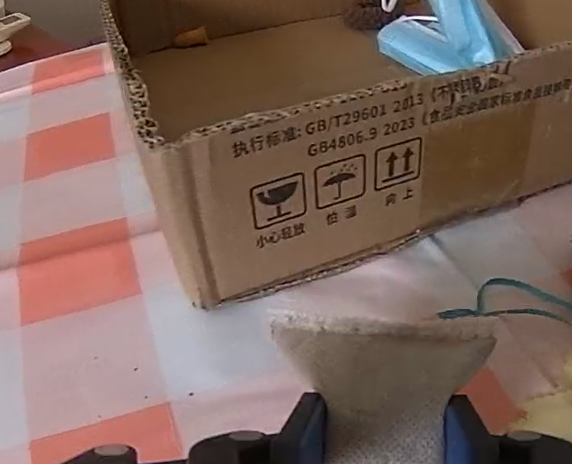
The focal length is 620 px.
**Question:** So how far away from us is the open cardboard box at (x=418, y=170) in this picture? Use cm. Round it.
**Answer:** 24

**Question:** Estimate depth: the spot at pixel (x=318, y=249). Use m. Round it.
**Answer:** 0.24

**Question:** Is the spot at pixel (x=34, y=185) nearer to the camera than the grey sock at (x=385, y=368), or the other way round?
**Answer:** grey sock at (x=385, y=368)

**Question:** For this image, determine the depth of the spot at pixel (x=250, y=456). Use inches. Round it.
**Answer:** 4

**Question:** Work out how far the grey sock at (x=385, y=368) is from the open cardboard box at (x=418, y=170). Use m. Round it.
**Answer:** 0.11

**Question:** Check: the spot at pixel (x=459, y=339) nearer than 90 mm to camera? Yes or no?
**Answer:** No.

